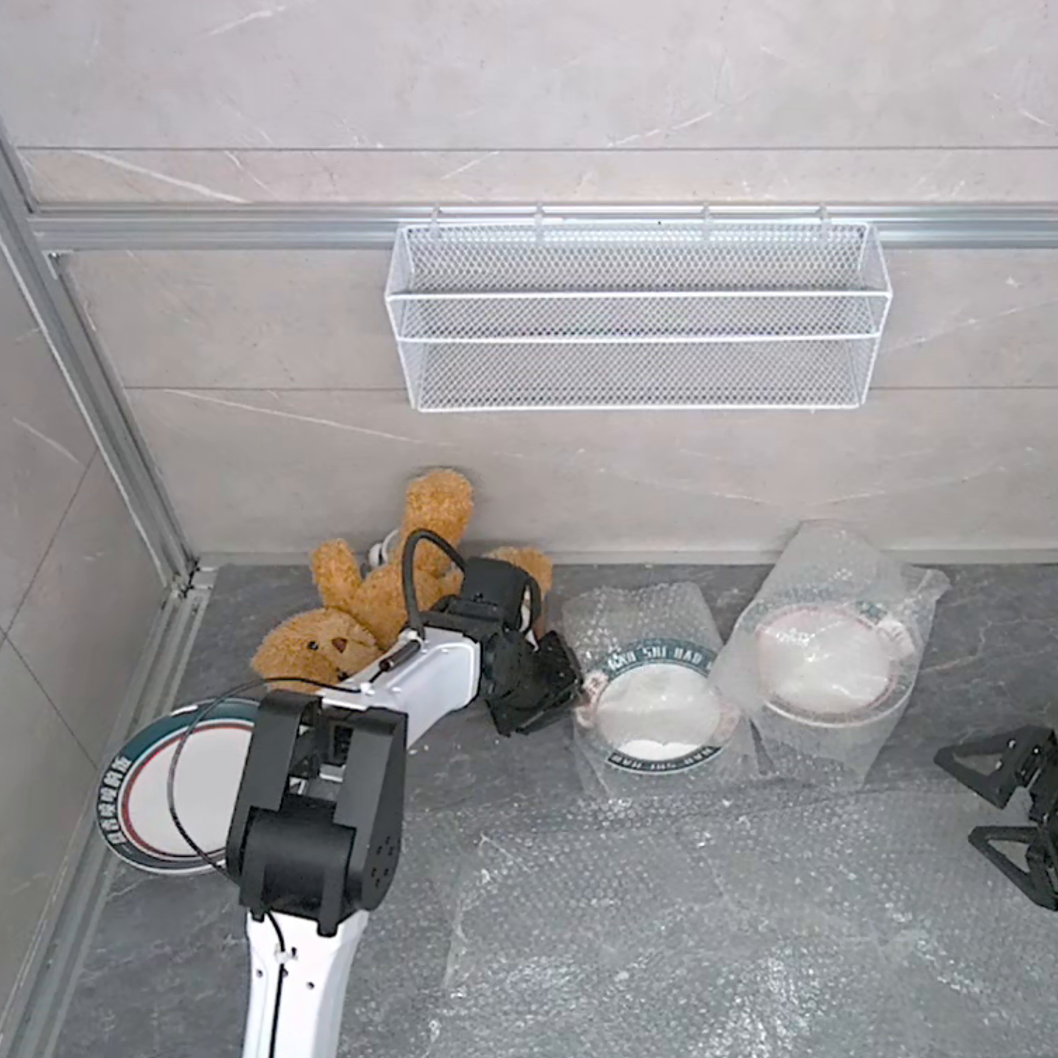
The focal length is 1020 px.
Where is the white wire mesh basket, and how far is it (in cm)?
(485, 330), 101.8 cm
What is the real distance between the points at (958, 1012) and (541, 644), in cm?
50.3
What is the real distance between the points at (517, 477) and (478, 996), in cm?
57.5
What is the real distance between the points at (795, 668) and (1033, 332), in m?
0.42
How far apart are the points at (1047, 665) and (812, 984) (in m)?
0.48
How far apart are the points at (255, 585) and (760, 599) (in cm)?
59.7
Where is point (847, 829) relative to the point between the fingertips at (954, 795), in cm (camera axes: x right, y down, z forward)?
-4.6, 5.8, 17.4
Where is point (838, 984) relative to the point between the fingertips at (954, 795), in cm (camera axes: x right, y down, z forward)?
-7.6, 17.6, 8.1
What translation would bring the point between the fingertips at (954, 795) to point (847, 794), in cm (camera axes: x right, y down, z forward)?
-4.0, 2.8, 20.5
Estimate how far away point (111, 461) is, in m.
1.11
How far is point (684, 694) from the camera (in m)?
1.07
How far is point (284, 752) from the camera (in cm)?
63.6
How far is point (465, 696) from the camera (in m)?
0.82
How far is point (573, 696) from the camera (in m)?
1.00
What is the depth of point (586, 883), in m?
0.96
